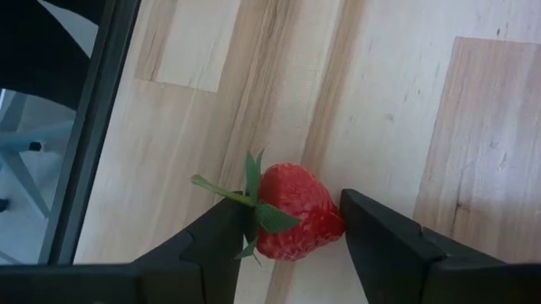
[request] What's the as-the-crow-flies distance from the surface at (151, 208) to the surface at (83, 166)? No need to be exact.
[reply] 0.04 meters
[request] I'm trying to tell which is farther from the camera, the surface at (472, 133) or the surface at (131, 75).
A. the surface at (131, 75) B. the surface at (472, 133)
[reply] A
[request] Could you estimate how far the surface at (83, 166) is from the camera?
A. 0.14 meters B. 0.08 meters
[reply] A
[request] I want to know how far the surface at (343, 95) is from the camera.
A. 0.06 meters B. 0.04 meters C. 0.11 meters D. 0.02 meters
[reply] C
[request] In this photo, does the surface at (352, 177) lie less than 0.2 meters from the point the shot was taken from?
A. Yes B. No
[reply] A
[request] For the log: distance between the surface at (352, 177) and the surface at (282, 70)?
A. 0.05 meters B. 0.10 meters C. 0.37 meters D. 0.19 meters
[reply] A
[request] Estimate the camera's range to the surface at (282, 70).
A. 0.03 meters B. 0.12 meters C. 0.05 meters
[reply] B
